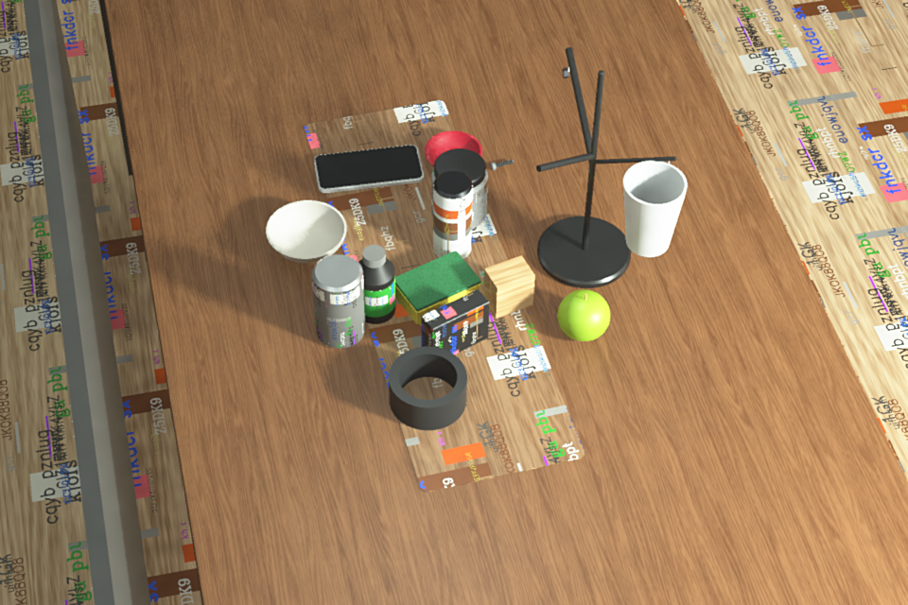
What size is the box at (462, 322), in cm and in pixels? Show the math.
Actual size: about 9.9 cm
Edges: (421, 343), (488, 310)
Apparent size = sqrt((488 - 421)^2 + (343 - 310)^2) = 75 px
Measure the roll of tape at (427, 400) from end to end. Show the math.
Actual size: about 11.1 cm
Edges: (427, 347), (427, 430)
Apparent size = 430 - 347 = 83 px
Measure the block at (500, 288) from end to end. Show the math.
Actual size: about 7.4 cm
Edges: (483, 295), (533, 277)
Apparent size = sqrt((533 - 483)^2 + (295 - 277)^2) = 53 px
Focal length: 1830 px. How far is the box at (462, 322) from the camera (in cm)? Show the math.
Distance from the camera = focal length * actual size / apparent size = 1830 * 9.9 / 75 = 241.6 cm
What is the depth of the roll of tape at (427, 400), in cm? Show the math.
Distance from the camera = focal length * actual size / apparent size = 1830 * 11.1 / 83 = 244.7 cm
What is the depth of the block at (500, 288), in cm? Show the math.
Distance from the camera = focal length * actual size / apparent size = 1830 * 7.4 / 53 = 255.5 cm
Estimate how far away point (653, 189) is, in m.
2.410
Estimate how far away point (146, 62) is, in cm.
282.1
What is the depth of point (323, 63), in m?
2.825
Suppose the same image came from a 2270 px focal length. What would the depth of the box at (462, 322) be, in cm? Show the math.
Distance from the camera = focal length * actual size / apparent size = 2270 * 9.9 / 75 = 299.6 cm
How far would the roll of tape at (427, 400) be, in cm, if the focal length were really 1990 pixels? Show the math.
Distance from the camera = focal length * actual size / apparent size = 1990 * 11.1 / 83 = 266.1 cm
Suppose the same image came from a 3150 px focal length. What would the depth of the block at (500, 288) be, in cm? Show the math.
Distance from the camera = focal length * actual size / apparent size = 3150 * 7.4 / 53 = 439.8 cm
